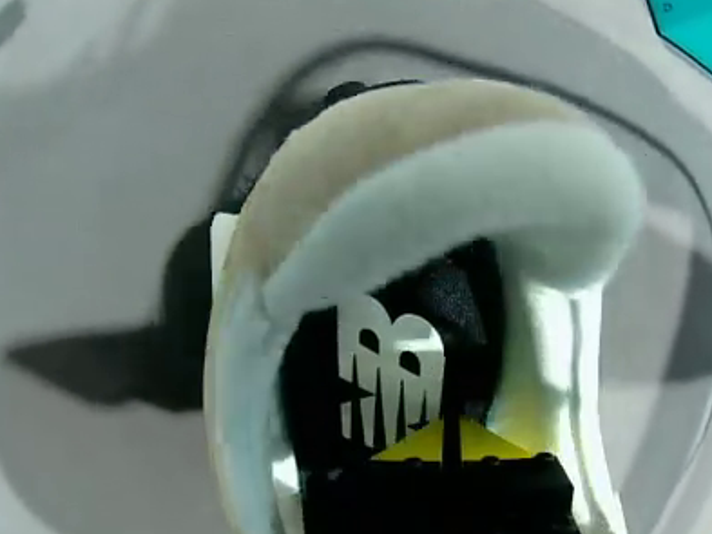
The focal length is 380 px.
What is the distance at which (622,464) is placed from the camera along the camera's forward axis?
186mm

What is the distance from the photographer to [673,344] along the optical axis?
19.5 cm

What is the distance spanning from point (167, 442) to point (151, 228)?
0.081 metres

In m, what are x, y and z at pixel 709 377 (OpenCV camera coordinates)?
(0.292, 0.095, 0.213)

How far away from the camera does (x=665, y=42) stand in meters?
0.197

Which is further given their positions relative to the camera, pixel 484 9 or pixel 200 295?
pixel 484 9

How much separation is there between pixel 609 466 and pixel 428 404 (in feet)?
0.583

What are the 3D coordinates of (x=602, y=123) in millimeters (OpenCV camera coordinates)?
(136, -86, 177)

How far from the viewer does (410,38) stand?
5.93 inches

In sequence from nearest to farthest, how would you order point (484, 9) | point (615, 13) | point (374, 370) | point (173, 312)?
point (374, 370)
point (173, 312)
point (484, 9)
point (615, 13)

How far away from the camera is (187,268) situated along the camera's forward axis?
133 millimetres

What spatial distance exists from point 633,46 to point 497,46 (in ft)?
0.429

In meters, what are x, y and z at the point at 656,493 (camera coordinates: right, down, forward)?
(0.231, 0.189, 0.200)

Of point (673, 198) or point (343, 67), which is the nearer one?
point (343, 67)

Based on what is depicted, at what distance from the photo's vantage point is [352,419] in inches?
4.34

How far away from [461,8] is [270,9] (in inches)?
3.62

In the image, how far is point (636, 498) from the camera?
0.192 m

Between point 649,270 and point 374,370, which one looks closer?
point 374,370

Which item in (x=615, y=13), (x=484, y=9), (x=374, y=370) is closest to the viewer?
(x=374, y=370)

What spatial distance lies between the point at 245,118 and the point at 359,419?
0.114 m

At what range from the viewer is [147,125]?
0.128 metres

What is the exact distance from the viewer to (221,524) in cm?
13.4

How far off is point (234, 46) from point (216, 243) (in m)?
0.080
